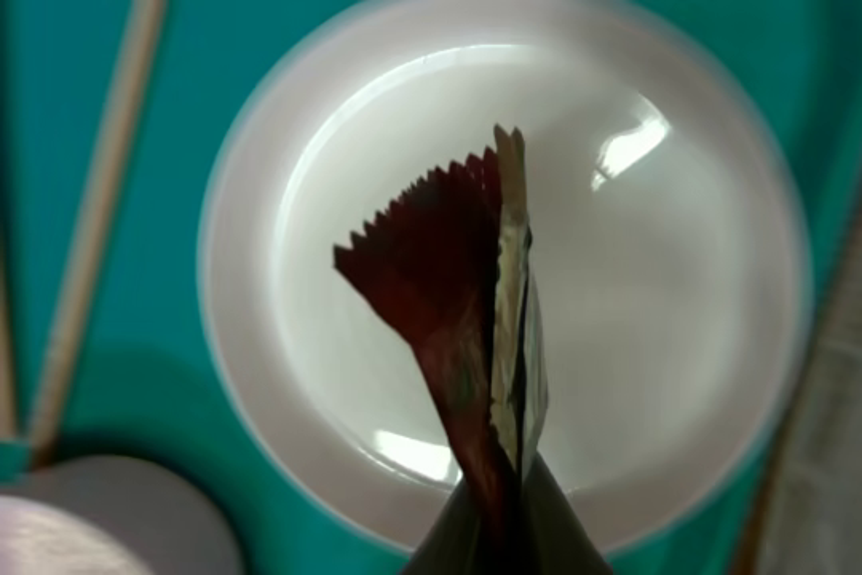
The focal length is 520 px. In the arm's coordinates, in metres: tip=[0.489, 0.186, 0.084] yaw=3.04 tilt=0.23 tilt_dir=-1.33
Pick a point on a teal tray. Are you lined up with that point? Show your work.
Teal tray: pixel (810, 53)
Spot straight below the gripper: (524, 349)
Gap right in the picture ≈ 0.076 m
Gap up in the picture ≈ 0.086 m
Picture right, in the arm's axes = (cos(yaw), sin(yaw)) = (cos(3.04), sin(3.04)) = (-0.995, 0.101)
Picture up, in the arm's axes = (-sin(yaw), cos(yaw)) = (-0.101, -0.995)
Move = gap right × picture right + gap up × picture up = 0.076 × (-0.995, 0.101) + 0.086 × (-0.101, -0.995) = (-0.084, -0.078) m
New position = tip + move = (0.489, 0.186) + (-0.084, -0.078) = (0.405, 0.108) m
Distance to move = √((-0.084)² + (-0.078)²) = 0.115 m
Lined up (within 0.02 m)? 0.115 ≥ 0.02, so no
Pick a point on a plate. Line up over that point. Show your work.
Plate: pixel (668, 253)
Spot straight below the gripper: (524, 349)
Gap right in the picture ≈ 0.041 m
Gap up in the picture ≈ 0.031 m
Picture right, in the arm's axes = (cos(yaw), sin(yaw)) = (cos(3.04), sin(3.04)) = (-0.995, 0.101)
Picture up, in the arm's axes = (-sin(yaw), cos(yaw)) = (-0.101, -0.995)
Move = gap right × picture right + gap up × picture up = 0.041 × (-0.995, 0.101) + 0.031 × (-0.101, -0.995) = (-0.044, -0.027) m
New position = tip + move = (0.489, 0.186) + (-0.044, -0.027) = (0.445, 0.159) m
Distance to move = √((-0.044)² + (-0.027)²) = 0.052 m
Already lined up (within 0.02 m)? 0.052 ≥ 0.02, so no
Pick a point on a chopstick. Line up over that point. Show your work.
Chopstick: pixel (115, 138)
Spot straight below the gripper: (524, 349)
Gap right in the picture ≈ -0.132 m
Gap up in the picture ≈ 0.064 m
Picture right, in the arm's axes = (cos(yaw), sin(yaw)) = (cos(3.04), sin(3.04)) = (-0.995, 0.101)
Picture up, in the arm's axes = (-sin(yaw), cos(yaw)) = (-0.101, -0.995)
Move = gap right × picture right + gap up × picture up = -0.132 × (-0.995, 0.101) + 0.064 × (-0.101, -0.995) = (0.125, -0.077) m
New position = tip + move = (0.489, 0.186) + (0.125, -0.077) = (0.614, 0.109) m
Distance to move = √(0.125² + (-0.077)²) = 0.147 m
Already lined up (within 0.02 m)? 0.147 ≥ 0.02, so no
